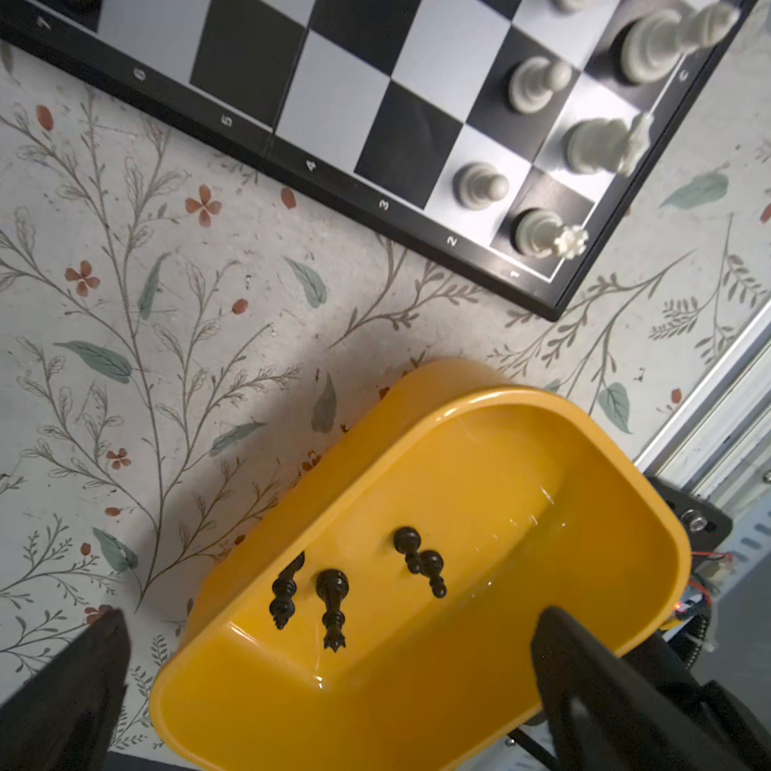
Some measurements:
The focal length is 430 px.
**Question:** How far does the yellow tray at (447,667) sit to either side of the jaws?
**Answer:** Right 2.9 inches

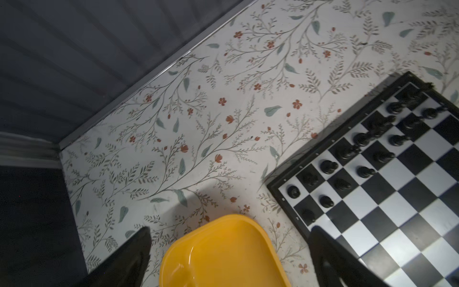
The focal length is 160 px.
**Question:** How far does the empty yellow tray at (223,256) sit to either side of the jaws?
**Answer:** Left 0.3 inches

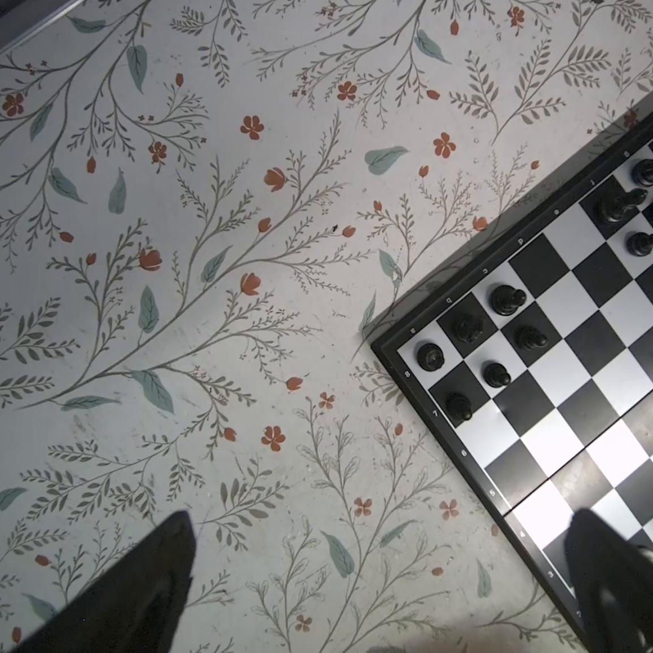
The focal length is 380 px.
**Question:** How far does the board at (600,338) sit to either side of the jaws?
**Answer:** Right 6.1 inches

